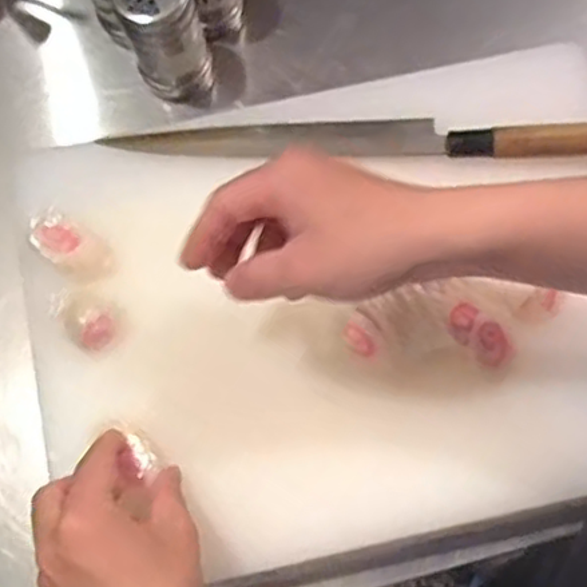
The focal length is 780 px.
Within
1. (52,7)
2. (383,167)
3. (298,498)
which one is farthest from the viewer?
(52,7)

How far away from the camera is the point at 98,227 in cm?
51.1

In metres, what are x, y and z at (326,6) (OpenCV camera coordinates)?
(0.027, -0.221, 0.624)

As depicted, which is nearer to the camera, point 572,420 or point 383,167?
point 572,420

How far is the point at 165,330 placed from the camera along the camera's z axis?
1.598 feet

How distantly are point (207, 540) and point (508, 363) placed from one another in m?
0.21

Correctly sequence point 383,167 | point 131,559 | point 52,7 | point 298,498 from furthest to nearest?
point 52,7, point 383,167, point 298,498, point 131,559

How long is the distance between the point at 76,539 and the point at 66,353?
0.14 metres

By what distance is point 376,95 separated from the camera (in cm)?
54.0

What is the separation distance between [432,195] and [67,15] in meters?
0.38

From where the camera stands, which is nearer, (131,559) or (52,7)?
(131,559)

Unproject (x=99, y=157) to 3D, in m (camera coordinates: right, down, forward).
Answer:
(-0.127, -0.089, 0.532)

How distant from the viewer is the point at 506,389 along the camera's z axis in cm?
47.0

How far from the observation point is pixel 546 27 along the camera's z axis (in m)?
0.59

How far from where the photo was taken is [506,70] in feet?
1.76

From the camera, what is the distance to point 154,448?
1.546 ft

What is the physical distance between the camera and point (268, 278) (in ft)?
1.23

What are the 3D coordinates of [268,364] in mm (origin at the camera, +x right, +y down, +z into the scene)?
(-15, 44, 482)

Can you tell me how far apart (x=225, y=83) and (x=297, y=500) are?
0.33 m

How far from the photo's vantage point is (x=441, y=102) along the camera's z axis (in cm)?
52.8

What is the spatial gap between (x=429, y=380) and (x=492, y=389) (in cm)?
3.9

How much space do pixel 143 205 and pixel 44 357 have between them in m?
0.11

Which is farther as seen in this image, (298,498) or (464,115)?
(464,115)
